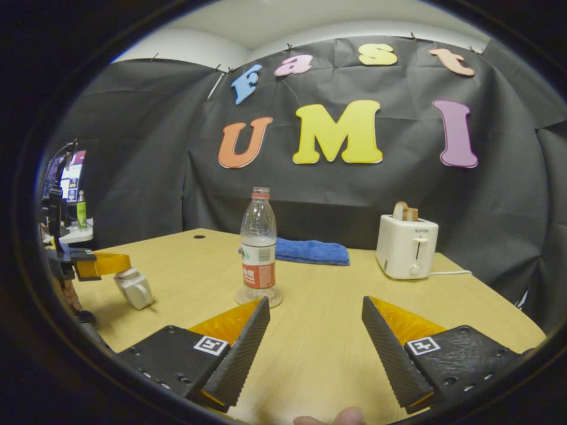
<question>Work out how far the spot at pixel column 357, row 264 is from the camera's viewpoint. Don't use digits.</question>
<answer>forty-nine centimetres</answer>
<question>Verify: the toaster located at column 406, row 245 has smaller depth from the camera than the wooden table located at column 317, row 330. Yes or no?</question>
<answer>no</answer>
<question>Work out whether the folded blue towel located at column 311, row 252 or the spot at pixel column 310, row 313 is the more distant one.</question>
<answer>the folded blue towel located at column 311, row 252</answer>
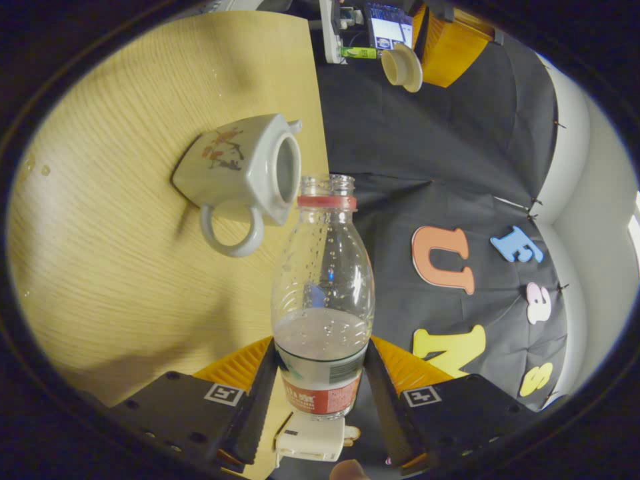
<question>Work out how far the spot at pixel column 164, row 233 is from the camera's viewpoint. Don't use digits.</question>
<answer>fourteen centimetres</answer>
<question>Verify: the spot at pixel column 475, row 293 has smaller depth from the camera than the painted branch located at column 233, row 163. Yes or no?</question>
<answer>no</answer>
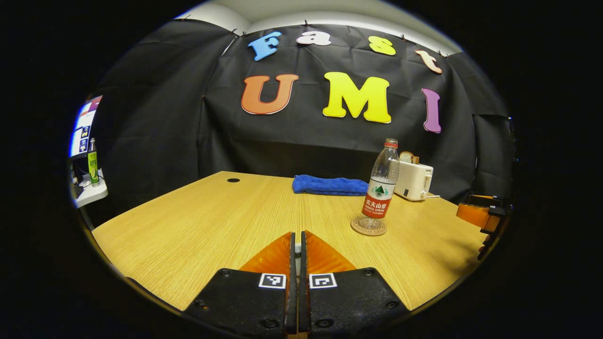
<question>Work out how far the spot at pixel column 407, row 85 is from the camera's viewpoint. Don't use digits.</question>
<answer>fifty-three centimetres</answer>
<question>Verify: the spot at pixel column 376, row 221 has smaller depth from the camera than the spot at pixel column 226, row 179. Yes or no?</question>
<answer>yes</answer>
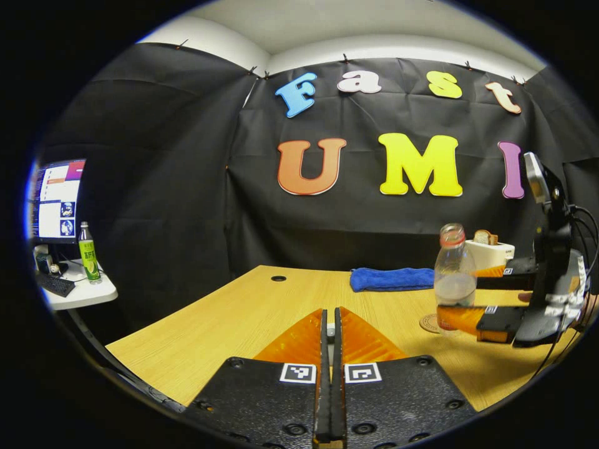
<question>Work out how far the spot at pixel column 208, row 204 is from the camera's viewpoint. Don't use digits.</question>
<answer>eighty-five centimetres</answer>
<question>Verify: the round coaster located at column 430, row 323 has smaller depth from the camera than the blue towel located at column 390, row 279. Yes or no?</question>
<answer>yes</answer>
